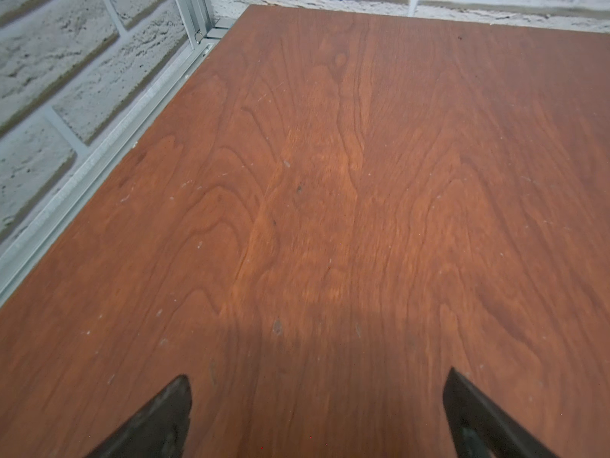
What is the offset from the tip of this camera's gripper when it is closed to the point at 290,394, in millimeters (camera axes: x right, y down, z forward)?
(-11, 19, 27)

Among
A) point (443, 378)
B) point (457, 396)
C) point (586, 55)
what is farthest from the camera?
point (586, 55)

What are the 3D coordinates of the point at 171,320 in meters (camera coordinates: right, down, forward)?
(-0.072, 0.047, 0.144)

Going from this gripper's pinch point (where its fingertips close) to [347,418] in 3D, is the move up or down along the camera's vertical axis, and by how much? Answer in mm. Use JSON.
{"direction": "down", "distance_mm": 26}

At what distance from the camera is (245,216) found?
0.18m

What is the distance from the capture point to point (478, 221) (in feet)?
0.53

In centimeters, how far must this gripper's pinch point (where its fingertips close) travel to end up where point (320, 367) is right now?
3.4

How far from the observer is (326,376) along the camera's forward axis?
122mm

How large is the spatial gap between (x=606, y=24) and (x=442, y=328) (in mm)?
433

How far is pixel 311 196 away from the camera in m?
0.18

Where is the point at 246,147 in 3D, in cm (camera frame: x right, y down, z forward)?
(-4.7, -6.2, 21.7)

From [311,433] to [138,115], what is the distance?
1.158 ft

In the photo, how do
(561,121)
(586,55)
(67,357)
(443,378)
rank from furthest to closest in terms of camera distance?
(586,55)
(561,121)
(67,357)
(443,378)

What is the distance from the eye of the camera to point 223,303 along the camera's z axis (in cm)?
14.6

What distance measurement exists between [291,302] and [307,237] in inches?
1.62

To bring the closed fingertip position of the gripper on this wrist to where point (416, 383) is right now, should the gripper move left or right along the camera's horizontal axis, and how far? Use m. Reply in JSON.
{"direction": "right", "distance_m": 0.048}

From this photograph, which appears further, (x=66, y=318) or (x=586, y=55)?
(x=586, y=55)

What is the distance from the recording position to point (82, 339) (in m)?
0.14

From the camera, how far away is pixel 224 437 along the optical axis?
0.11 meters

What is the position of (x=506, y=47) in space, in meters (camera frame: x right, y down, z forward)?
(0.225, -0.189, 0.280)

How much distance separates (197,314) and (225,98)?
7.77 inches

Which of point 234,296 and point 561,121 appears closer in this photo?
point 234,296

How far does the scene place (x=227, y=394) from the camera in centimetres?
12.1

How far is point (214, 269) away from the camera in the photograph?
0.16 meters

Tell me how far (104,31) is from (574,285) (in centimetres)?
43.5

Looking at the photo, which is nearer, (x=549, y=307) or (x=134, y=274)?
(x=549, y=307)

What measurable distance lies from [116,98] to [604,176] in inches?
17.71
